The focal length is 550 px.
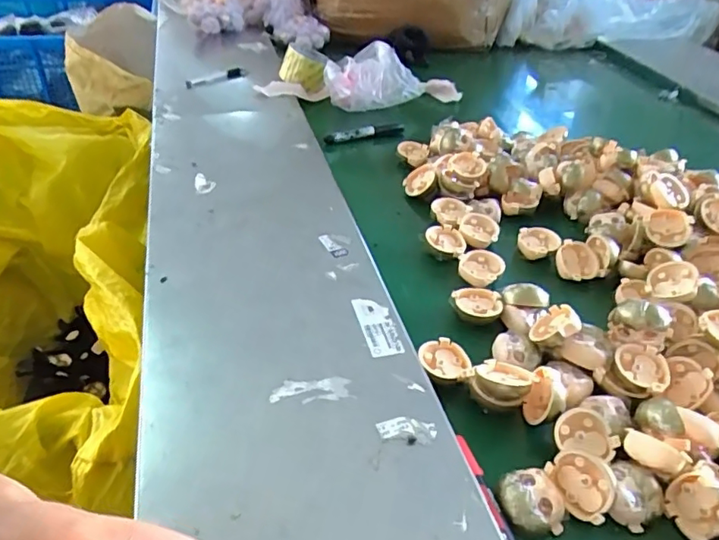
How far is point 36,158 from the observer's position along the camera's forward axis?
0.976 m

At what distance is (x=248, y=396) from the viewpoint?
45.7cm

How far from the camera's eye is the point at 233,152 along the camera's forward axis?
0.767 meters

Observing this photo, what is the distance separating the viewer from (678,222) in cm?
63.5

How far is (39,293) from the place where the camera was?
40.49 inches

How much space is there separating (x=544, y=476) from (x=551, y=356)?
0.137 m

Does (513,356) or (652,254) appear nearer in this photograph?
(513,356)

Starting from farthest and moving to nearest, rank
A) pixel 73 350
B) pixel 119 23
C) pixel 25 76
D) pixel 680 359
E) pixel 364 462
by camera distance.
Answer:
1. pixel 25 76
2. pixel 119 23
3. pixel 73 350
4. pixel 680 359
5. pixel 364 462

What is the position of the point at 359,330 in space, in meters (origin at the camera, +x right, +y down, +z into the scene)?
(0.000, 0.058, 0.524)

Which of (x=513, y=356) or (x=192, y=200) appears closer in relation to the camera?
(x=513, y=356)

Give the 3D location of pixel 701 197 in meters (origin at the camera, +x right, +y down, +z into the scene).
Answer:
(0.427, -0.090, 0.685)

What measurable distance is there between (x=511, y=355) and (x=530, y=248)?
0.190 metres

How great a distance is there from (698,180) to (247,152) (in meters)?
0.613

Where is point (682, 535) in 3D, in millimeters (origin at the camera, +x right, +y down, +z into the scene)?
(240, 198, 409)

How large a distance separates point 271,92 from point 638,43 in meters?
0.987

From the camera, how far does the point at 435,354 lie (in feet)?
1.702

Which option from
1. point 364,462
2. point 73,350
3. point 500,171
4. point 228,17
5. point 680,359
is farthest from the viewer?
point 228,17

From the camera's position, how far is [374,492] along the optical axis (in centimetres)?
39.5

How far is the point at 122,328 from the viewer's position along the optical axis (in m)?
0.633

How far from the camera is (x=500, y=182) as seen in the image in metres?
0.748

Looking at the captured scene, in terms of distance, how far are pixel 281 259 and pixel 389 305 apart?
143 millimetres

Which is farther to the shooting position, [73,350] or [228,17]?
[228,17]

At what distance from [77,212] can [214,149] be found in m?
0.398
